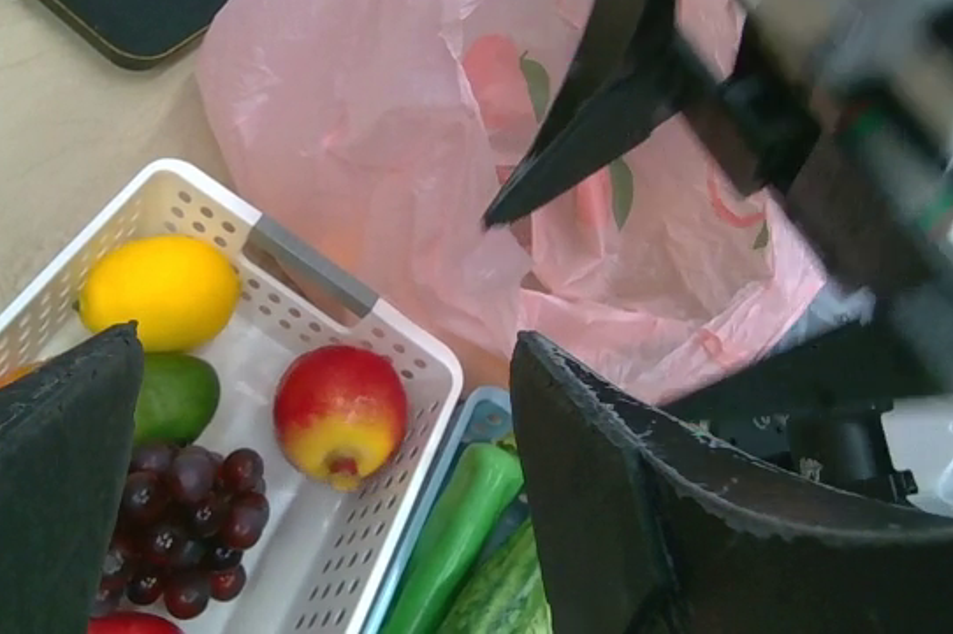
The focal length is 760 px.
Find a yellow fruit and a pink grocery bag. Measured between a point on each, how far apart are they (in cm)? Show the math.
Yellow fruit: pixel (160, 283), depth ≈ 39.3 cm
Pink grocery bag: pixel (394, 37), depth ≈ 31.1 cm
Gap in the image plane ≈ 16.1 cm
Depth gap = 39.3 - 31.1 = 8.2 cm
Total distance = √(gap in the image plane² + depth gap²) = √(16.1² + 8.2²) = 18.1 cm
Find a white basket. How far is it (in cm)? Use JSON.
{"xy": [315, 562], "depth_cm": 40.9}
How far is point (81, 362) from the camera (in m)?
0.12
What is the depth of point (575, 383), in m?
0.11
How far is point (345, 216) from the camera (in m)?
0.41
